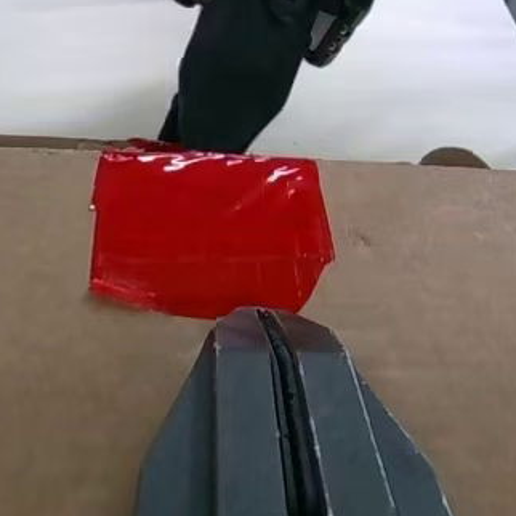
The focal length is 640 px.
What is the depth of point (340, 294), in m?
0.114
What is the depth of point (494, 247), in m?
0.123
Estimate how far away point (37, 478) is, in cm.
8.7
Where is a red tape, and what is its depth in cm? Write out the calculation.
Location: (209, 229)
Endpoints: (95, 220), (333, 248)
Apparent size = √((333 - 95)² + (248 - 220)²) = 240 px
True size ≈ 4.5 cm
Depth = focal length · true size / apparent size = 640 · 4.5 / 240 = 12.0 cm
